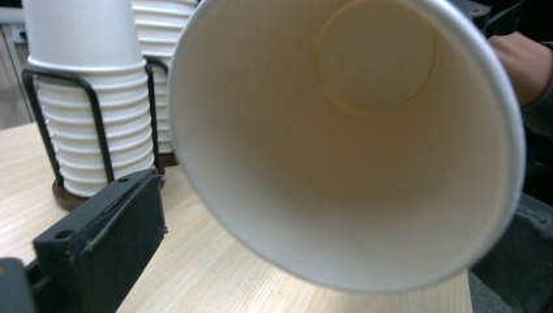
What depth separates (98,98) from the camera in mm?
229

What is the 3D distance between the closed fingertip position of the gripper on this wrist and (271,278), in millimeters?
140

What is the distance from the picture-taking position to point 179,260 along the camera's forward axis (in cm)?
22.9

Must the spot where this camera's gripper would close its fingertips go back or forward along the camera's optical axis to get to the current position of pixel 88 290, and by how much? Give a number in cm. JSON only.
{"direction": "back", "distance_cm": 5.2}

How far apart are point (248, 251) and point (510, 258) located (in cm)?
20.2

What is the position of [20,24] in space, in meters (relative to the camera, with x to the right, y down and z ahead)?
(-1.151, -0.596, 1.266)

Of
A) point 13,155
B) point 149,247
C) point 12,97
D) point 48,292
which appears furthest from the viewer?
point 12,97

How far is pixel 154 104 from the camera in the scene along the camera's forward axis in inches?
11.58

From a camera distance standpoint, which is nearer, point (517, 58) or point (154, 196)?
point (154, 196)

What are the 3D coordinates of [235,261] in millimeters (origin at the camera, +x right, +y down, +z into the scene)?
(-34, 86, 233)

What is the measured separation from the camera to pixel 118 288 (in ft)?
0.236

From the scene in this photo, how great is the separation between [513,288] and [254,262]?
0.191m

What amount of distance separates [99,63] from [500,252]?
26.7 cm

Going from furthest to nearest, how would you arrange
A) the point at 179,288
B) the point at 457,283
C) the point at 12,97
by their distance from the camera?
1. the point at 12,97
2. the point at 457,283
3. the point at 179,288

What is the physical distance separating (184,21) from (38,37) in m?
0.136

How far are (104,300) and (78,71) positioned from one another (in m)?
0.212

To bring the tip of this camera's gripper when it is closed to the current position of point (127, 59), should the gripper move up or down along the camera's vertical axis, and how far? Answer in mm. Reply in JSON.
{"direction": "up", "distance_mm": 90}

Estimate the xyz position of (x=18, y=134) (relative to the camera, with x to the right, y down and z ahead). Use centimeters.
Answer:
(-36.5, -3.1, 39.8)

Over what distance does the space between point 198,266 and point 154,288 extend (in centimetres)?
3.5

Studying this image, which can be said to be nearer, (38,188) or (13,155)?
(38,188)

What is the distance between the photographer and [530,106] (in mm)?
243

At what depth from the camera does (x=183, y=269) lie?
0.728 ft

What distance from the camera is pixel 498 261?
0.070 m

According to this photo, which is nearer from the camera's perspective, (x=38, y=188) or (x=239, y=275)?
(x=239, y=275)

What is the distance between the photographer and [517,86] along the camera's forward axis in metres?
0.238

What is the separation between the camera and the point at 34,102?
23.9 cm

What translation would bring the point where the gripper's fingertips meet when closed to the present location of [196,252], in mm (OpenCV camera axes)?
(-77, 73, 124)
